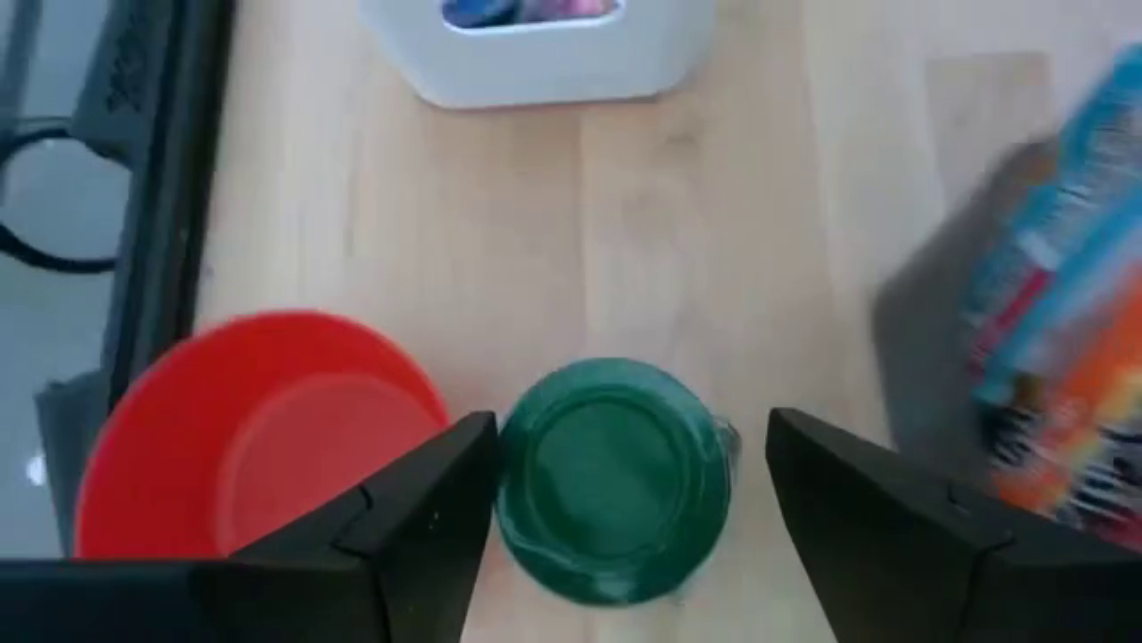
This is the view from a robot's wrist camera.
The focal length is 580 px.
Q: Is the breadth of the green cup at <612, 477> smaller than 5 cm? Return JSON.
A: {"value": true}
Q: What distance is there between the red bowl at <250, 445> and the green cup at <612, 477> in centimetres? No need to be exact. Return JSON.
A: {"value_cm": 16}
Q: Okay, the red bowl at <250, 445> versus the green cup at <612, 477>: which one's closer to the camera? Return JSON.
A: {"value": "green cup"}
